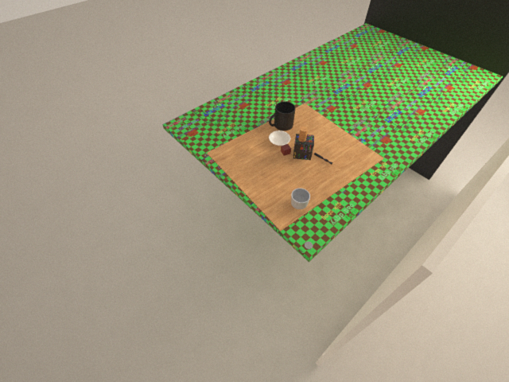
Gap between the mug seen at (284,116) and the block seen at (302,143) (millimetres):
107
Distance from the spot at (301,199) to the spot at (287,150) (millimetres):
217
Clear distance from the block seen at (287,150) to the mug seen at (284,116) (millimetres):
107
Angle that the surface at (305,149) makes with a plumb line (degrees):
0
